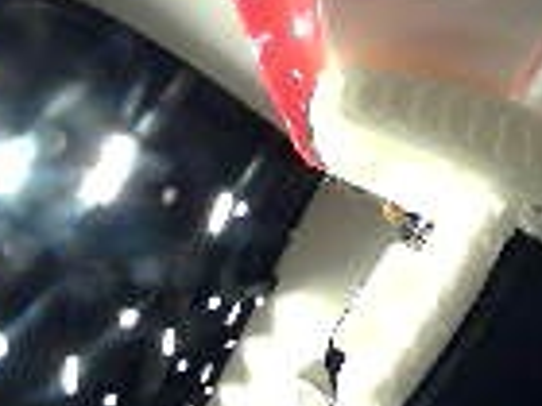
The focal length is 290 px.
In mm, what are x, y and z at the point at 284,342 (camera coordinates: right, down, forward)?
(228, 2757, 5425)

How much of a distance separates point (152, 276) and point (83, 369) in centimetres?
163.3

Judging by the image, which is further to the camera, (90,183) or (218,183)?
(218,183)

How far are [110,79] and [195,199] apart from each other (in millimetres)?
1911

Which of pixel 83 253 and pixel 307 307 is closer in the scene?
pixel 83 253

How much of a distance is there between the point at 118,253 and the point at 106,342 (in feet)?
4.318

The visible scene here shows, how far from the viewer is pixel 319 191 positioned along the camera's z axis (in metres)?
6.323

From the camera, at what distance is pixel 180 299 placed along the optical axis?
4.395 m

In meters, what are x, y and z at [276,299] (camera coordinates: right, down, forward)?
(0.095, 2.000, 5.925)

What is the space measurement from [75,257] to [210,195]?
6.515 ft

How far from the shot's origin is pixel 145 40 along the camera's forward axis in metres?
2.839

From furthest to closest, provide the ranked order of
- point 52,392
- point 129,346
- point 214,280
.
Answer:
point 214,280 > point 129,346 > point 52,392

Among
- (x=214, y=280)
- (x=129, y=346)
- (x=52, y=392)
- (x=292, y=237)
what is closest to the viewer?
(x=52, y=392)

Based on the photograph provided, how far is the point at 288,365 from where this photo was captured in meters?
5.156

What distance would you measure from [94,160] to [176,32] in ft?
4.763

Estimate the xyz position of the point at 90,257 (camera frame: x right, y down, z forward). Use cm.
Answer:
(-208.2, 51.5, 310.4)

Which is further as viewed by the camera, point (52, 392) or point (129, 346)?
point (129, 346)

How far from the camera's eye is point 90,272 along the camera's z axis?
3.134 metres

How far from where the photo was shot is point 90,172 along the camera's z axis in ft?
9.399

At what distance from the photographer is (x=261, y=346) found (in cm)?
567.9

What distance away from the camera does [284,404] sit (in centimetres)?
483.7

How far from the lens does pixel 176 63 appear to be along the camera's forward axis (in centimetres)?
318.3

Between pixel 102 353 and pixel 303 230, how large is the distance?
4.365 m
